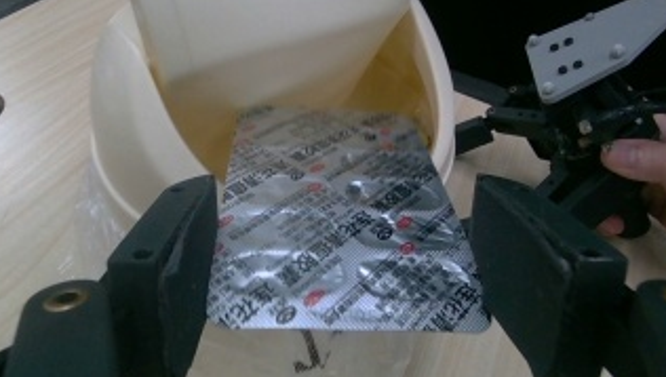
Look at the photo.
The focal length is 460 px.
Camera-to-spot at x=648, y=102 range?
around 24.5 centimeters

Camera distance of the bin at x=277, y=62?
around 12.9 centimeters

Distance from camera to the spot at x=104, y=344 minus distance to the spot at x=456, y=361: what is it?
around -21.4 centimeters

